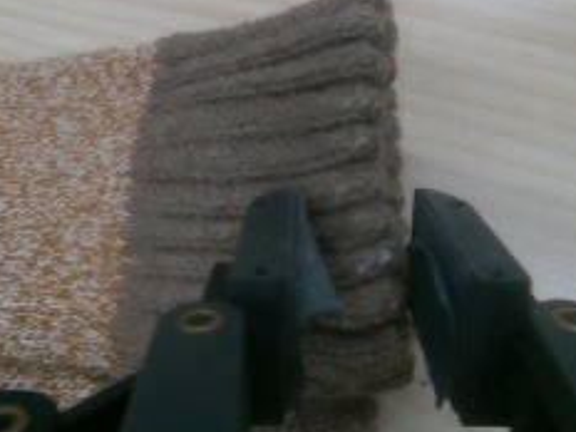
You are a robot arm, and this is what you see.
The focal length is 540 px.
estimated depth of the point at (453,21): 17 centimetres
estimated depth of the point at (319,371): 10 centimetres
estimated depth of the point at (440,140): 16 centimetres
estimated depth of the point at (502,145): 15 centimetres
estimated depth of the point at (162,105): 16 centimetres
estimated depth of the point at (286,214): 9 centimetres
